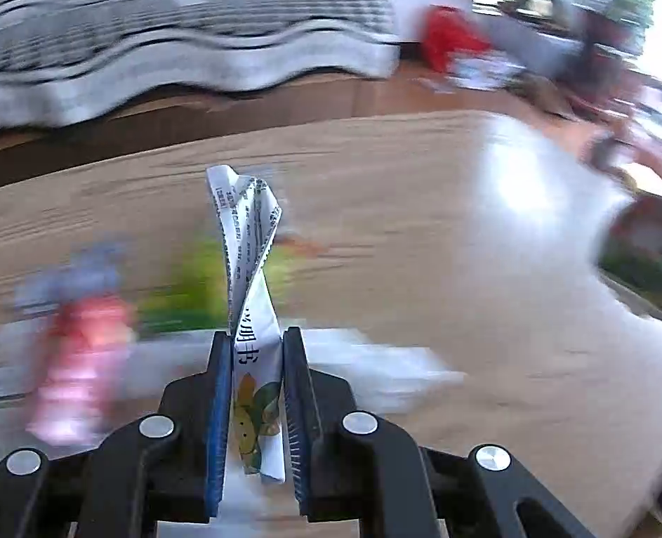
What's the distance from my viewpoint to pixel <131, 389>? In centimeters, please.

~22.1 centimeters

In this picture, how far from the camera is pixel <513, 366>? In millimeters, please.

~317 millimeters

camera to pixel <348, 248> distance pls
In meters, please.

~0.386 meters

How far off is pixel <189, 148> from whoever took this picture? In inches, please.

~18.3 inches

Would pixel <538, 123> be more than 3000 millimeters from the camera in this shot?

no

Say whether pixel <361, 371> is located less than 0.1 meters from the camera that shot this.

no

